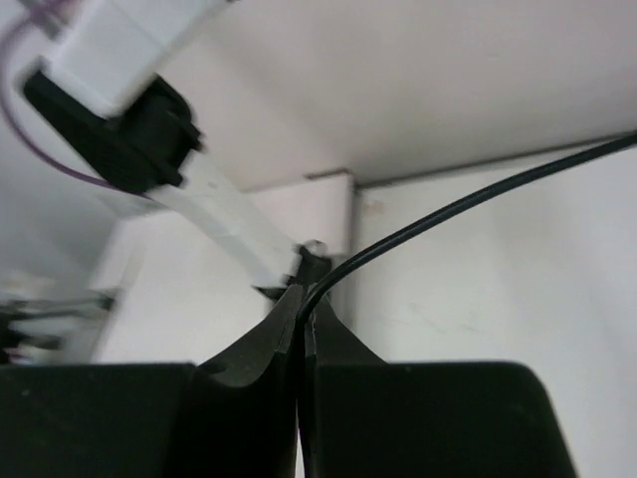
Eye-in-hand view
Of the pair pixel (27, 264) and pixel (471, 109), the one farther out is pixel (27, 264).
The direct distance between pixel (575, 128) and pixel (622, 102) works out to 7.2 cm.
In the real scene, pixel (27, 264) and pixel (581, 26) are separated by 154.3 cm, point to point.
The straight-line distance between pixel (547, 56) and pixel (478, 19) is 12.8 cm.
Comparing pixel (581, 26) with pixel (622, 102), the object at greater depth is pixel (622, 102).
